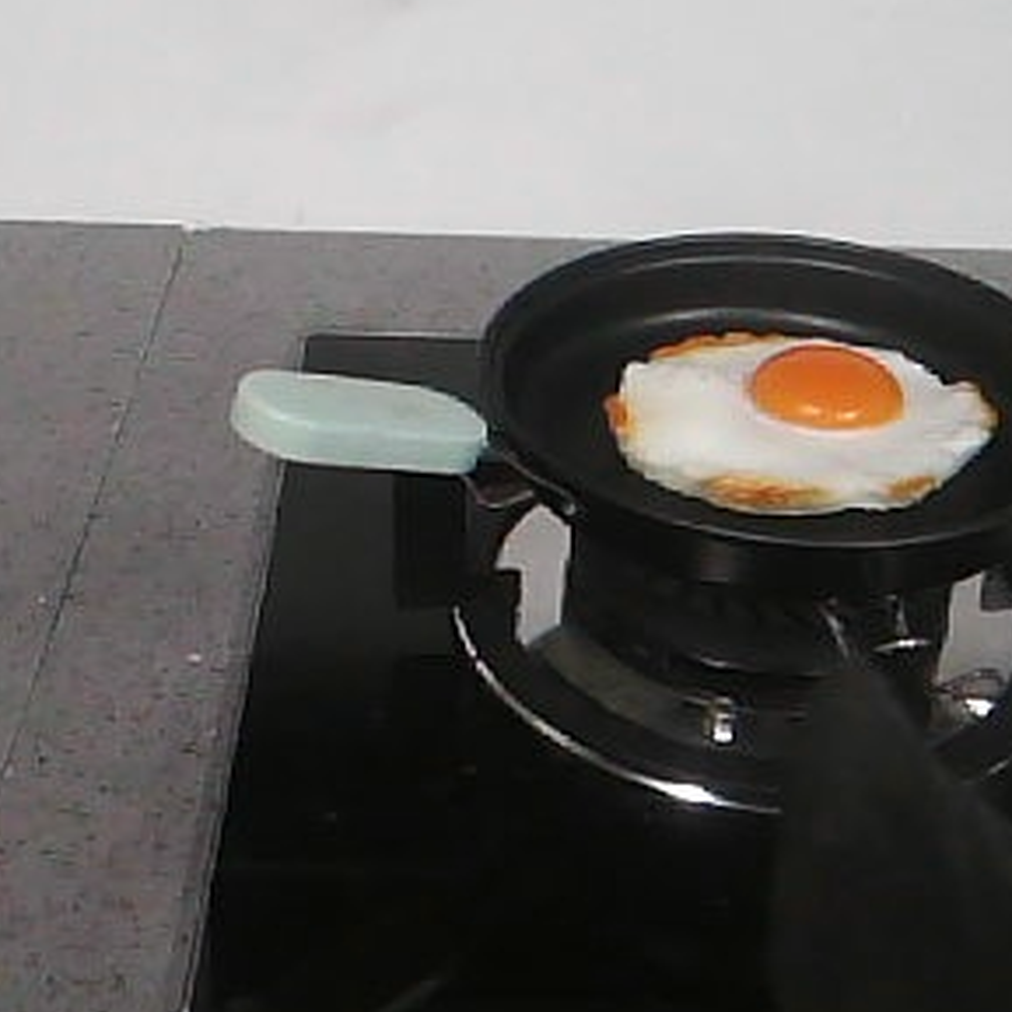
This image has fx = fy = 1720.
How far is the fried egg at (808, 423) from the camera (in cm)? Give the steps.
Actual size ≈ 10.5 cm
Edge pixels: (611, 423), (996, 423)
Size in pixels = 996 − 611 = 385 px
Depth = focal length × actual size / size in pixels = 1720 × 10.5 / 385 = 46.9 cm
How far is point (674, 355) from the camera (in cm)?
50.2
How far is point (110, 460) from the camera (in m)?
0.591
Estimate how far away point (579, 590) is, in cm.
49.3
